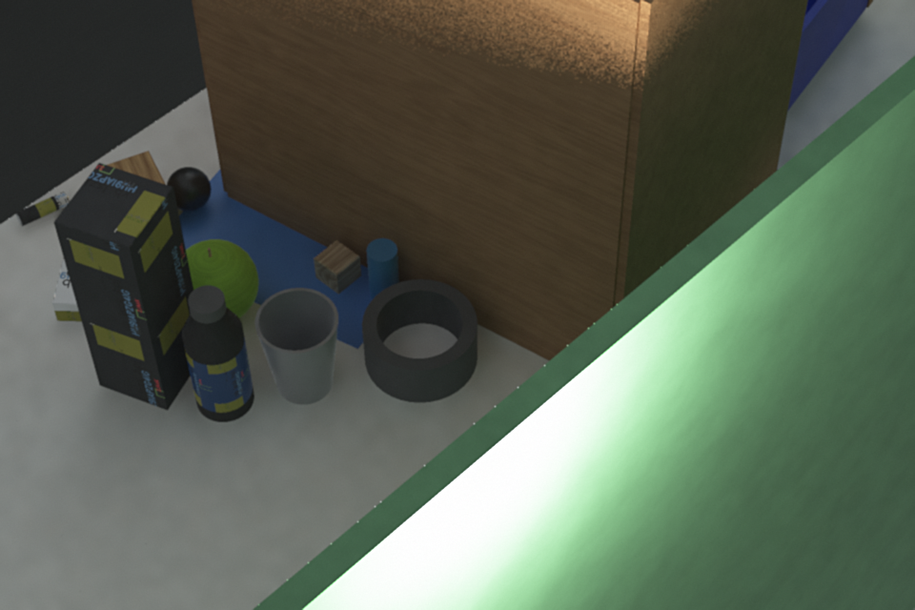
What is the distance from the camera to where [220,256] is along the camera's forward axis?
1.620 meters

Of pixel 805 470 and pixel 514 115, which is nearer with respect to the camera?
pixel 514 115

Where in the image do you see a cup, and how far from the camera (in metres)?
(297, 331), 1.608 metres

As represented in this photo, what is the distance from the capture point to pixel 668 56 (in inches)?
52.71

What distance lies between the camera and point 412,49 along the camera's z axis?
1.439 m

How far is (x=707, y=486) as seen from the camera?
142.1cm

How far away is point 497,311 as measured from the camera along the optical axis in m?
1.627

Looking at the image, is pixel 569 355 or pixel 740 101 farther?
pixel 740 101

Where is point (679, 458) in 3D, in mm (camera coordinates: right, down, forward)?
(162, 113, 1334)

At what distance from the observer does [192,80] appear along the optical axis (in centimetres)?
236.4

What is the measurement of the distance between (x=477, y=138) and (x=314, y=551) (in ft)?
1.204

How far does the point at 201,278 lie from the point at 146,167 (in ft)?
0.505

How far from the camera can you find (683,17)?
1.330 meters

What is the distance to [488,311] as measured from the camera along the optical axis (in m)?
1.635

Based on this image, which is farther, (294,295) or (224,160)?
(224,160)

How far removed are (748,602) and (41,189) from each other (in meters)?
1.055

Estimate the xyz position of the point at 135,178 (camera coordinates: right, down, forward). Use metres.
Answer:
(-0.261, -0.102, 1.478)

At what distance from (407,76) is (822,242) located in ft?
1.219

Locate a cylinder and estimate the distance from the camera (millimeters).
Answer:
(382, 265), 1633 millimeters
